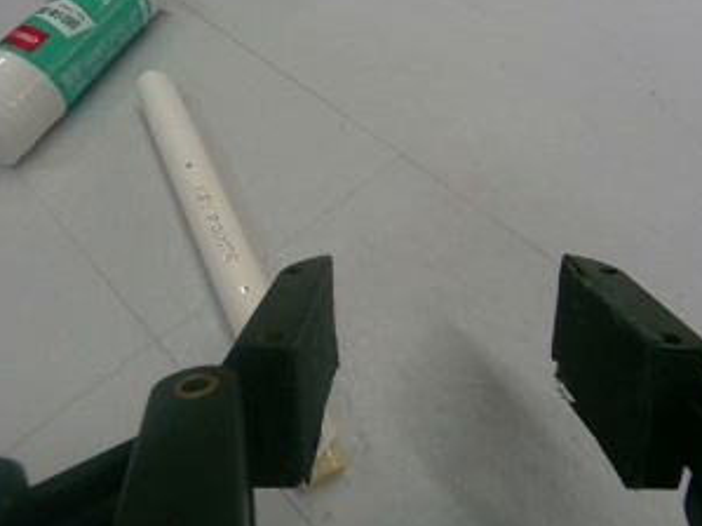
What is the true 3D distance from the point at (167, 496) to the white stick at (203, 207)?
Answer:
It's about 104 mm.
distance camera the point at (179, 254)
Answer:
I'd say 152 mm.
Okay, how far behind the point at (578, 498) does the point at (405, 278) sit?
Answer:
by 34 mm
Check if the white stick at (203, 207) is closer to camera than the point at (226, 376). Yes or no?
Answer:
No
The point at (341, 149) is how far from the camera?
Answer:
I'd estimate 171 mm.
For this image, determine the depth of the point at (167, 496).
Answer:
Maybe 51 mm.
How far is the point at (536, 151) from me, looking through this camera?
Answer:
Roughly 165 mm.
